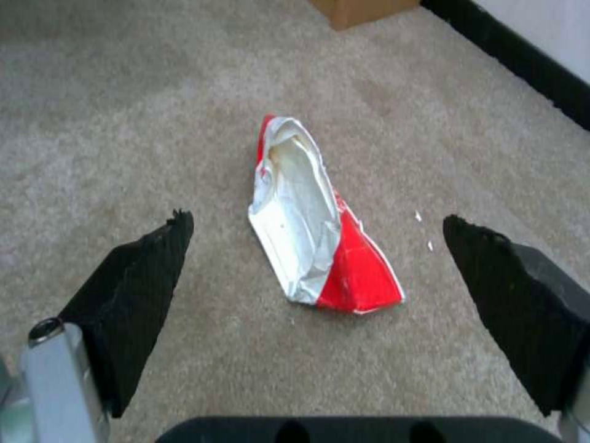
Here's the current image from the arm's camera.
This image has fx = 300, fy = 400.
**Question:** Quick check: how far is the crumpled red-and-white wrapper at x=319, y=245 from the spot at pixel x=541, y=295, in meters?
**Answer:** 0.13m

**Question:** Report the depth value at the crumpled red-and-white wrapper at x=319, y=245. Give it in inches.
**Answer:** 8in

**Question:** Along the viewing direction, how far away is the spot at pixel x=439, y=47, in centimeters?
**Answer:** 58cm

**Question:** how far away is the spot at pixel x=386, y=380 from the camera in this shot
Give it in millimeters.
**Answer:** 217mm

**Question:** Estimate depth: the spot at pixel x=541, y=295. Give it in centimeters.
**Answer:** 8cm

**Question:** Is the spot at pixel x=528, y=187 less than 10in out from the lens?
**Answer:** No

